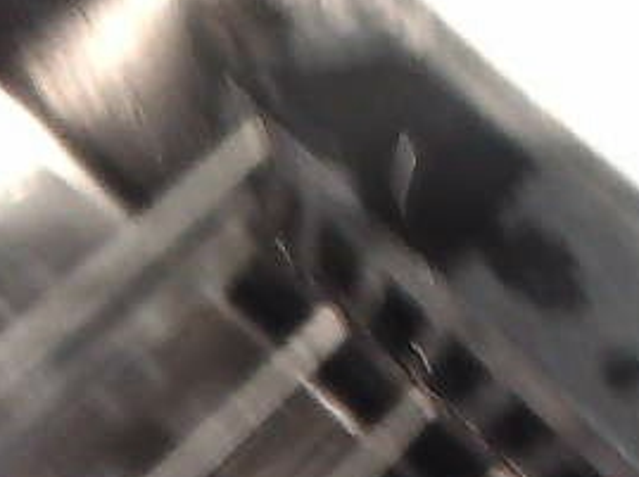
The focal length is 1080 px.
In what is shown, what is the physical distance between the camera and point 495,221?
22.2 centimetres

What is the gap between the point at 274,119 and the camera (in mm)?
227

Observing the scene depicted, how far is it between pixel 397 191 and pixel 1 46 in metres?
0.242

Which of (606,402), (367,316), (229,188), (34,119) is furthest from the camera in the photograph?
(34,119)

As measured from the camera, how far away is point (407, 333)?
0.256 m

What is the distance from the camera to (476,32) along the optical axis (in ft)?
0.797

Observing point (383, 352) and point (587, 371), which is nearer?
point (587, 371)

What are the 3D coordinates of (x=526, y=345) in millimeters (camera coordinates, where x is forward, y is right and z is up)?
(214, 41, -21)

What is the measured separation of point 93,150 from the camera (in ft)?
1.405

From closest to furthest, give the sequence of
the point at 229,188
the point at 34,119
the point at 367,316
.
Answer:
the point at 229,188, the point at 367,316, the point at 34,119

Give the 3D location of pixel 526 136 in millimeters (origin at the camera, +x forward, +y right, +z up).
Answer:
(230, 44, 22)

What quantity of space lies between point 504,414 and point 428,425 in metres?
0.041

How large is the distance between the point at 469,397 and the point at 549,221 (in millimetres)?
54

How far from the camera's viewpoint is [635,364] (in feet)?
0.702

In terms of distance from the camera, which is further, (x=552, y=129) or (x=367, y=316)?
(x=367, y=316)

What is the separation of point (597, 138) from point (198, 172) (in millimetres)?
88

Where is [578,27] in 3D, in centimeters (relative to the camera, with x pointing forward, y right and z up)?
(24.9, 6.0, 4.9)

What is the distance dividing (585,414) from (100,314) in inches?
3.93

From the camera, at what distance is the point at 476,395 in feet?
0.820

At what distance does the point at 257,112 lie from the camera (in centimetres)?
22.8

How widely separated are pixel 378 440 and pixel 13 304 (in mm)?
202

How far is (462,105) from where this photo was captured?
0.231 m
